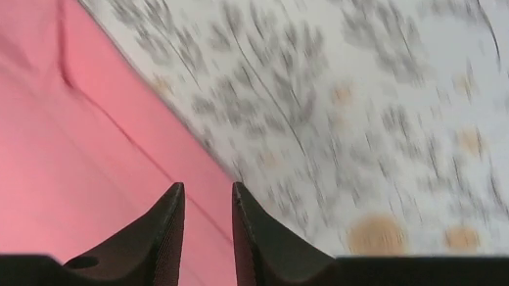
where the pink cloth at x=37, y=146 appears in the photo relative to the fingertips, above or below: above
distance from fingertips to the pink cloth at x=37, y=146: 21.7 cm
